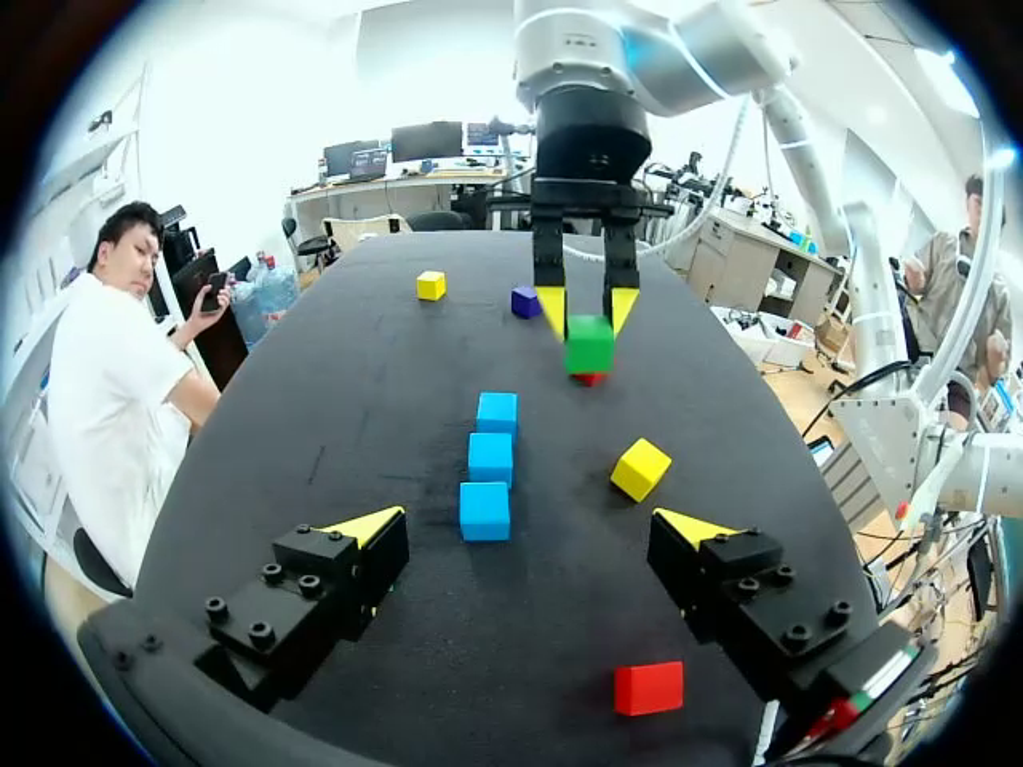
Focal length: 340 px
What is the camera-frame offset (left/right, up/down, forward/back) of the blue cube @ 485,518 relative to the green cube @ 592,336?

6.8 centimeters left; 11.4 centimeters down; 2.3 centimeters back

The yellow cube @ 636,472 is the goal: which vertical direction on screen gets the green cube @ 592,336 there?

down

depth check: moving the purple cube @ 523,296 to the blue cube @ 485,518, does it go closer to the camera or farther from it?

closer

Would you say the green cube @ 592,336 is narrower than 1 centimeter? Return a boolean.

false

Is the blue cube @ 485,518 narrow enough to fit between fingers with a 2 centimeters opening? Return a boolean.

false

